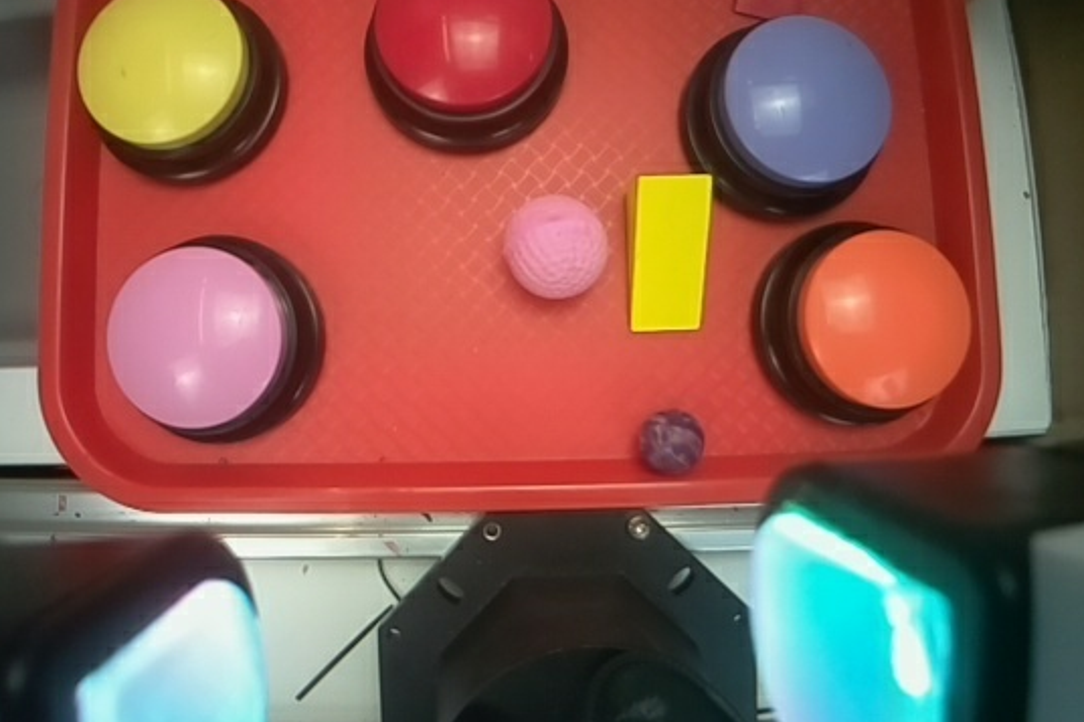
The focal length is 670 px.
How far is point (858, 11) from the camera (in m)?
0.297
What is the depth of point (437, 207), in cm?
28.4
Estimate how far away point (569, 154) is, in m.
0.287
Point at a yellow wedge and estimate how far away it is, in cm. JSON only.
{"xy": [672, 249], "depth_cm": 26.8}
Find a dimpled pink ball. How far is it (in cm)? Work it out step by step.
Location: (559, 249)
Endpoints: (502, 247), (609, 247)
Size in pixels = 609 - 502 = 107 px
True size ≈ 4.1 cm
Depth = focal length * true size / size in pixels = 670 * 4.1 / 107 = 25.7 cm
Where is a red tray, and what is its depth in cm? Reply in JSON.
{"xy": [403, 443], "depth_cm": 27.8}
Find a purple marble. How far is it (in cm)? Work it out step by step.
Location: (672, 439)
Endpoints: (672, 409), (672, 476)
Size in pixels = 476 - 409 = 67 px
True size ≈ 2.6 cm
Depth = focal length * true size / size in pixels = 670 * 2.6 / 67 = 26.0 cm
